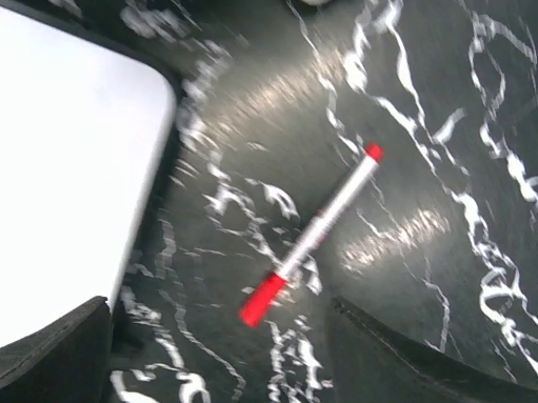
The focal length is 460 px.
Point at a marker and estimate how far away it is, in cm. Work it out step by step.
Pixel: (257, 304)
Opposite edges: (244, 322), (379, 147)
Apparent size = sqrt((379 - 244)^2 + (322 - 147)^2) = 221 px
Actual size ≈ 14.4 cm
Distance = focal length * actual size / apparent size = 460 * 14.4 / 221 = 30.0 cm
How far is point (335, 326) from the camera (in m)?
0.138
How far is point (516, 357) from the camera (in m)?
0.292
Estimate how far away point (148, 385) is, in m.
0.342
